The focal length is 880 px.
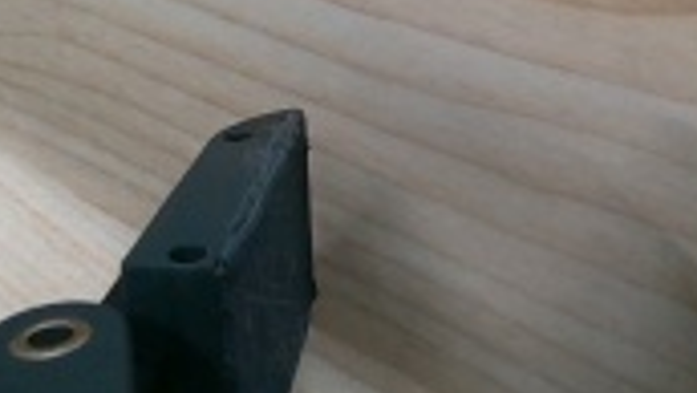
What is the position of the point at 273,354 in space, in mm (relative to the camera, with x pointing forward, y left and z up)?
(80, 6, -14)

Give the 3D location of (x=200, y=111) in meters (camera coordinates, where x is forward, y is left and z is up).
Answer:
(0.123, 0.020, 0.012)

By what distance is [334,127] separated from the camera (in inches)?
4.72

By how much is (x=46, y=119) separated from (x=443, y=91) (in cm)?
5.4

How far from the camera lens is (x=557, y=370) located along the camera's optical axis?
0.335ft

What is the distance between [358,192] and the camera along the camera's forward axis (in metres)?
0.115

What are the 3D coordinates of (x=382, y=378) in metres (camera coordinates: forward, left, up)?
(0.104, -0.004, -0.021)

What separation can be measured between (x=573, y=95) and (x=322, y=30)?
3.7cm

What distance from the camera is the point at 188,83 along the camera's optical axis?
12.5 cm

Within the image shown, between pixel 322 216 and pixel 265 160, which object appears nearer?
pixel 265 160

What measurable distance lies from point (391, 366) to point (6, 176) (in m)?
0.057

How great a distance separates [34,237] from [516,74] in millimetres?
67

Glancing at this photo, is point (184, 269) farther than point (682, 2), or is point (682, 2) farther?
point (682, 2)

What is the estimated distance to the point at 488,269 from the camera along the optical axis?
0.356ft

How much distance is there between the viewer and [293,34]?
12.7cm

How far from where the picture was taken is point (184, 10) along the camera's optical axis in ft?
0.431

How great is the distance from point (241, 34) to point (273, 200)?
0.174ft

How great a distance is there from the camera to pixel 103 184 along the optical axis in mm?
119

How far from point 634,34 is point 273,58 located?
0.052 m

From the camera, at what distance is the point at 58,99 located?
0.126 m
